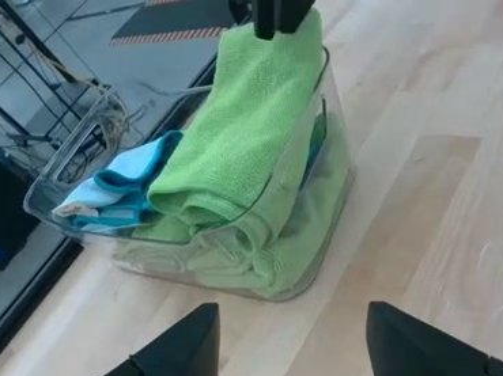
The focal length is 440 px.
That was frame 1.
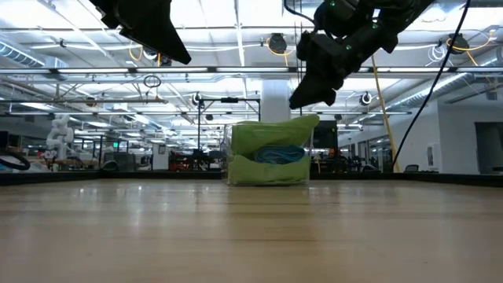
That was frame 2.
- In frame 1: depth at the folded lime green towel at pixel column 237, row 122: 315 mm.
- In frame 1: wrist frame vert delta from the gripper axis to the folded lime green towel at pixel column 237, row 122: Up: 33 mm.
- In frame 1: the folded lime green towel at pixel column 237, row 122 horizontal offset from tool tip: Left: 24 mm.
